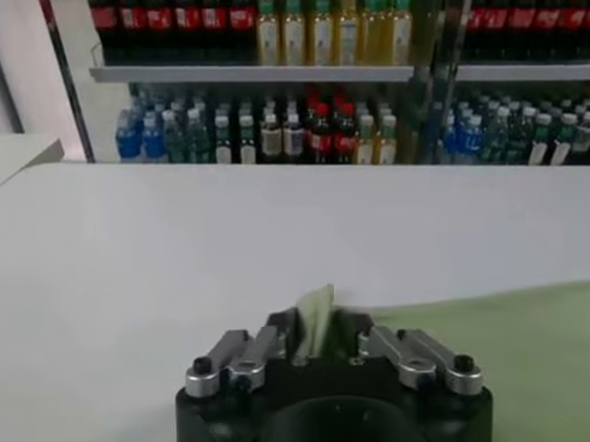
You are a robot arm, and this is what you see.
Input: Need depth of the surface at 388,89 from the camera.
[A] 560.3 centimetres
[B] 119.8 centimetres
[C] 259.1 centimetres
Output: [B] 119.8 centimetres
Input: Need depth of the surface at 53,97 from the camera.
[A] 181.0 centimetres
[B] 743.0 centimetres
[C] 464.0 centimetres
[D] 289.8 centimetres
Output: [A] 181.0 centimetres
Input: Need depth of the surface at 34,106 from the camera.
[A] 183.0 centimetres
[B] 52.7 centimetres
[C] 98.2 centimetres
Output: [A] 183.0 centimetres
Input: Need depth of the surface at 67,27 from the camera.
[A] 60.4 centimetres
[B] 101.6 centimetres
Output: [B] 101.6 centimetres
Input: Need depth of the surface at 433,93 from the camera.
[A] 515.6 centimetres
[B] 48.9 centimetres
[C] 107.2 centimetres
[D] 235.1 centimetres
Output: [C] 107.2 centimetres
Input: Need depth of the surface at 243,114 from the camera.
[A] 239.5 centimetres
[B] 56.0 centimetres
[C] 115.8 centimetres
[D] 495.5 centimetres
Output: [C] 115.8 centimetres
